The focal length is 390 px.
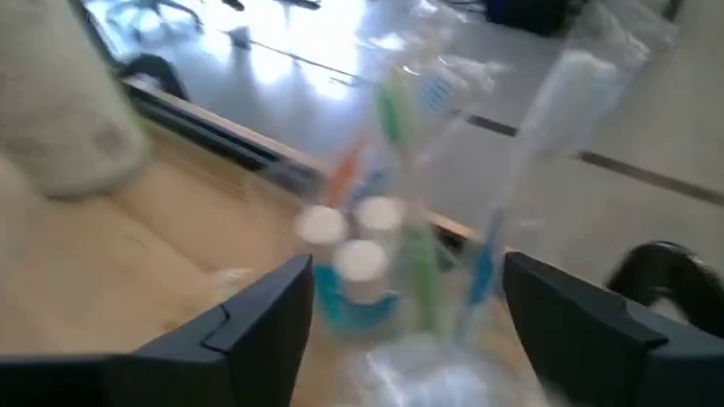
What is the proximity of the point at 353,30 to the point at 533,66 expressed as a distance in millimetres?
1132

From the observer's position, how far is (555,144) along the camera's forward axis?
116 millimetres

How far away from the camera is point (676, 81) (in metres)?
1.846

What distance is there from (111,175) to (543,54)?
7.697 feet

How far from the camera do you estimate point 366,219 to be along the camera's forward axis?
181 millimetres

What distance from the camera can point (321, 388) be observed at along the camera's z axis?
8.93 inches

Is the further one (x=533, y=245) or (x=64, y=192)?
(x=533, y=245)

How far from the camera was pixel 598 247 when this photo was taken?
4.036 feet

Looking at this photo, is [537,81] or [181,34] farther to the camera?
[181,34]

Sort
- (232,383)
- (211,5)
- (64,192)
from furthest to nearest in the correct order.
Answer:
(211,5), (64,192), (232,383)

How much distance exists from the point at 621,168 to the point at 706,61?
1.111m

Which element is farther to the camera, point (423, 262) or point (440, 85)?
point (423, 262)

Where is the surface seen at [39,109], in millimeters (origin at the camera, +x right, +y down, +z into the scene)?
(-240, -70, 296)

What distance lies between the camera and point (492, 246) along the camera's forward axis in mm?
139

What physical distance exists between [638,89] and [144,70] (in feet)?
7.029

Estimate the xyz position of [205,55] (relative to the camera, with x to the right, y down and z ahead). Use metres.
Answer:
(-0.943, -0.895, 2.377)

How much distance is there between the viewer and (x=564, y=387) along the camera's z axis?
0.254ft

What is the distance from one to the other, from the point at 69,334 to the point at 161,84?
0.311 metres

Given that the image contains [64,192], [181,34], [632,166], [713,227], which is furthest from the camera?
[181,34]

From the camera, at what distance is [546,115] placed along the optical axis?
4.38 inches

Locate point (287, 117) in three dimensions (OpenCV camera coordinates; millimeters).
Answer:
(-356, -416, 1884)

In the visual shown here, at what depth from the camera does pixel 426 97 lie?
0.446 ft

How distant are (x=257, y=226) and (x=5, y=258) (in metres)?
0.195
